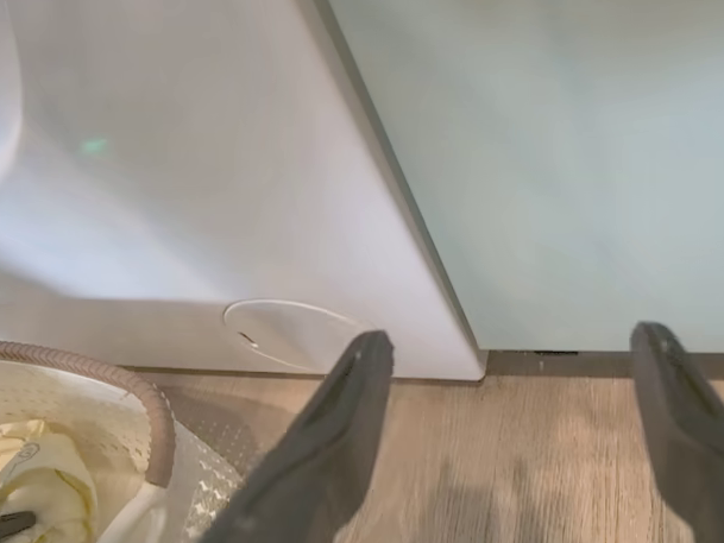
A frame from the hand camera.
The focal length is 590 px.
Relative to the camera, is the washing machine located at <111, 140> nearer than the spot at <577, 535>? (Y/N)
Y
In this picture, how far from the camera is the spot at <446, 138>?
22.2 centimetres
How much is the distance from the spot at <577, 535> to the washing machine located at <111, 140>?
34.0 centimetres
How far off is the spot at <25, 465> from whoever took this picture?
51.6 centimetres
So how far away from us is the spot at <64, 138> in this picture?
28.5 centimetres
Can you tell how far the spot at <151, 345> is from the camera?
48.9 centimetres
